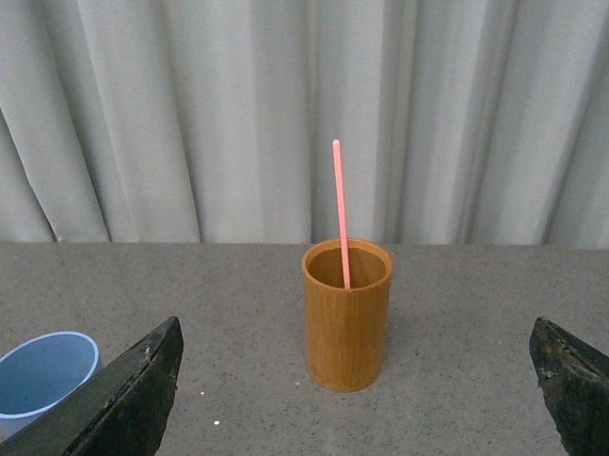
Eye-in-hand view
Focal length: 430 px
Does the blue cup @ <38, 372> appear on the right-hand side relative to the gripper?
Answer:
Nope
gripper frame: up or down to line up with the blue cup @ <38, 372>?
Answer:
down
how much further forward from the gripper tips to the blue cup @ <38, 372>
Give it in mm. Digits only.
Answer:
163
